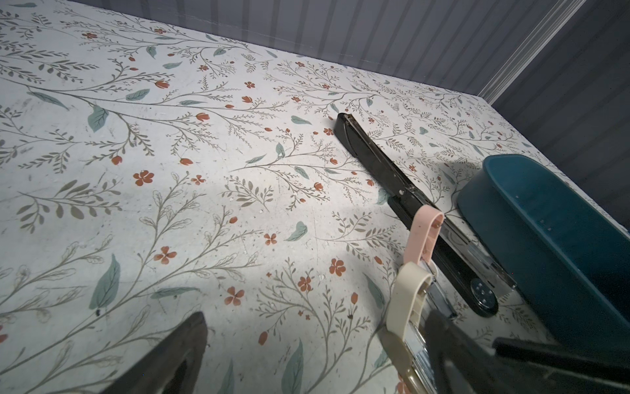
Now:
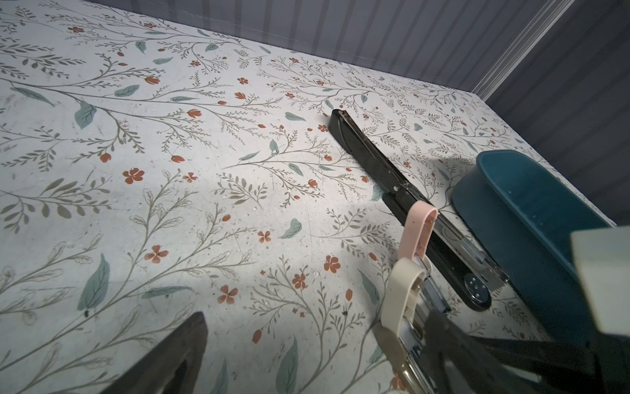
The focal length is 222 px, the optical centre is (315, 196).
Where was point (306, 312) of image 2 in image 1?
[311, 315]
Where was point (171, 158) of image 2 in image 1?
[180, 160]
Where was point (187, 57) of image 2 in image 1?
[196, 61]
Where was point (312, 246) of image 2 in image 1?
[317, 249]
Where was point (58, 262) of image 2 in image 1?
[71, 261]
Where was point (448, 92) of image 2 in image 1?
[454, 95]
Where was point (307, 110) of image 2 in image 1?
[313, 113]
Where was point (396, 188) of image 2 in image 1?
[401, 192]
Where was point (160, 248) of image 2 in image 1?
[169, 249]
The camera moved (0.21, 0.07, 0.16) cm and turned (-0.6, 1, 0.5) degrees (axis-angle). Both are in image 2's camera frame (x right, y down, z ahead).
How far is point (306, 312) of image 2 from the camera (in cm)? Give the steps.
Match in image 1: (311, 315)
Lens distortion: small, but non-square pixels can throw off triangulation
Depth ≈ 18.0 cm
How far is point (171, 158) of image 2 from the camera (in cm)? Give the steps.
Match in image 1: (180, 160)
Lens distortion: small
With the camera's turn undone = (180, 160) rotated by (0.6, -1, -0.5) degrees = (174, 158)
Shift in x = 174 − 171 = 3 px, too small to triangulate
Depth ≈ 22.5 cm
